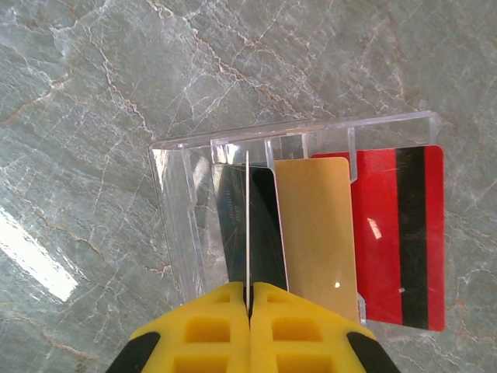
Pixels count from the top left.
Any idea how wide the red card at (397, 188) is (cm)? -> Approx. 3.7 centimetres
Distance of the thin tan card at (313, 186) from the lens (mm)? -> Approx. 127 millimetres
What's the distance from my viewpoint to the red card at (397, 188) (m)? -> Approx. 0.129 metres
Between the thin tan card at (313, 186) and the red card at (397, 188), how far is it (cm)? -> Approx. 3.7 centimetres
